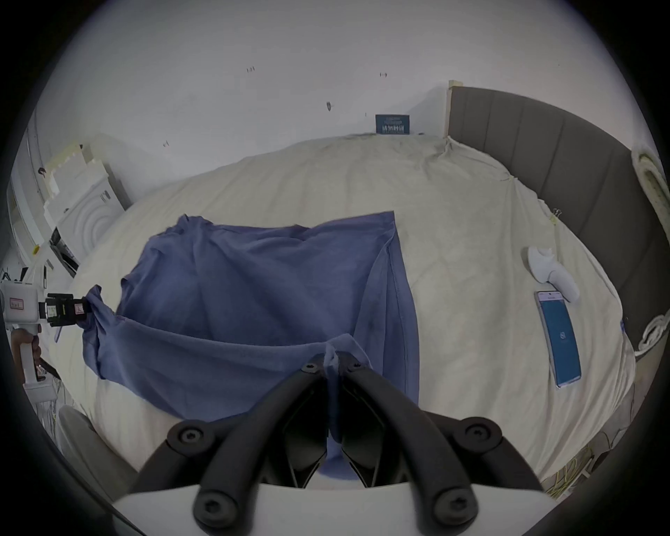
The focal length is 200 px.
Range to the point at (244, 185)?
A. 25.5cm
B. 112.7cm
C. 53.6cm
C.
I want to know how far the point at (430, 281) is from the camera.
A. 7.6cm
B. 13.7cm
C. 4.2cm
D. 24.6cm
D.
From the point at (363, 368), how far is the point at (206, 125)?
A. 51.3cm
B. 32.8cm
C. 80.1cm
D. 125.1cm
D.
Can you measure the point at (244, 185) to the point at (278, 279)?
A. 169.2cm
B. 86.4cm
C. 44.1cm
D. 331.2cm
C.
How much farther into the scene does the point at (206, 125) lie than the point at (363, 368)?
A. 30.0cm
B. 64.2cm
B.
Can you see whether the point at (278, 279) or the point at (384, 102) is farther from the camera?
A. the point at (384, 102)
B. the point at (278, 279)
A.
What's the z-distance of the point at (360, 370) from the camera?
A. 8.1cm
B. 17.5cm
A.
